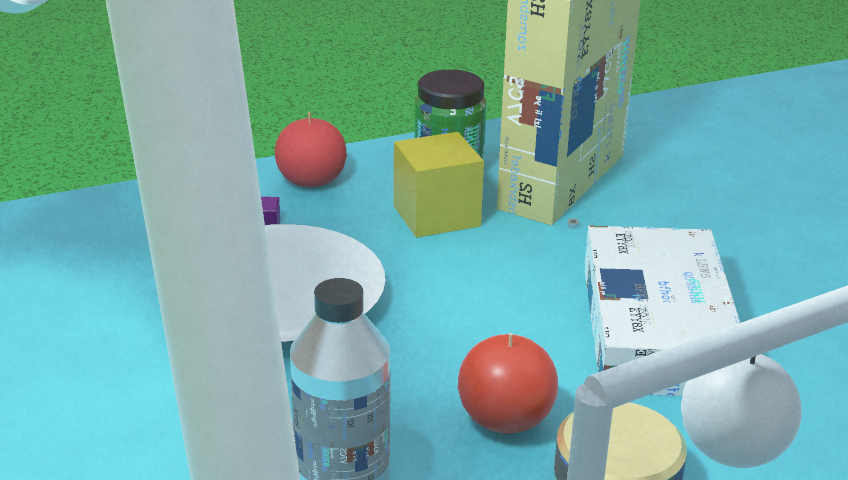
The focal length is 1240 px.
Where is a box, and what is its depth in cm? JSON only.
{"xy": [438, 184], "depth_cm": 107.6}
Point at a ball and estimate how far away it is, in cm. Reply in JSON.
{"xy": [742, 412], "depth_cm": 43.3}
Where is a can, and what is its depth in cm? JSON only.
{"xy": [632, 446], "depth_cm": 80.7}
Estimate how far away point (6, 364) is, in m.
0.929
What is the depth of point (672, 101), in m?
1.354
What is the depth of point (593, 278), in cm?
98.4
